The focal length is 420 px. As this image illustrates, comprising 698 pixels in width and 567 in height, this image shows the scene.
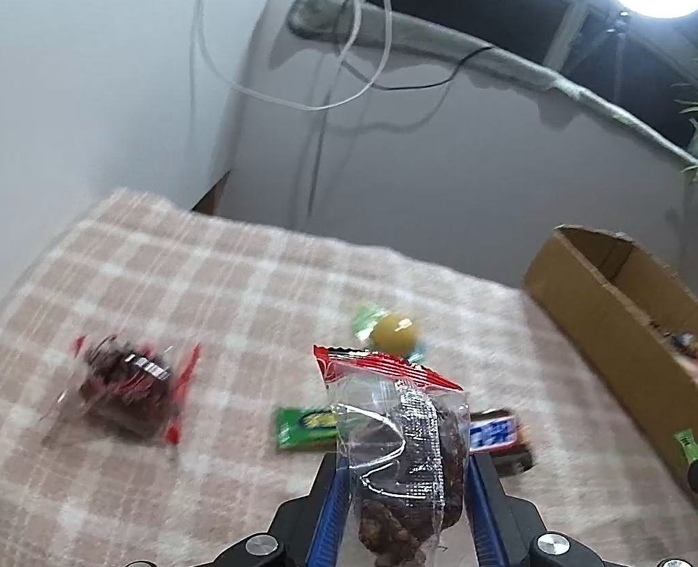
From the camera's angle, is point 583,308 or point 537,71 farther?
point 537,71

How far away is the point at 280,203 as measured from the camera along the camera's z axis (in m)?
0.744

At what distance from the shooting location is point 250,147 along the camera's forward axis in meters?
0.689

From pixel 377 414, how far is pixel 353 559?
0.138 feet

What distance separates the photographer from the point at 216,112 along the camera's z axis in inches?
21.36

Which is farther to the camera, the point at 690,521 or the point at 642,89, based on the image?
the point at 642,89

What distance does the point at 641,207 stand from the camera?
0.651 metres

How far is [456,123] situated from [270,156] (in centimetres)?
31.0

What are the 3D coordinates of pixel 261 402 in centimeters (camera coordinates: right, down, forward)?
(-4.3, 5.6, 19.5)

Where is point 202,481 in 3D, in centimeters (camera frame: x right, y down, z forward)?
(-6.3, 7.8, 15.3)

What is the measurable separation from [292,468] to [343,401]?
69mm

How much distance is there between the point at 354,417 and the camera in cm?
11.7

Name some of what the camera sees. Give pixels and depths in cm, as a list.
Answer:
- checked cloth (71, 484): 13.4 cm

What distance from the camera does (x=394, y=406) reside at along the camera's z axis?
117 mm

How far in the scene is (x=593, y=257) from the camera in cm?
37.2

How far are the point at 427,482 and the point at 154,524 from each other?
11.1cm

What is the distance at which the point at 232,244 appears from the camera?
0.292 meters

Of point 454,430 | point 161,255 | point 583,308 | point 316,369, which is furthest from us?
point 583,308
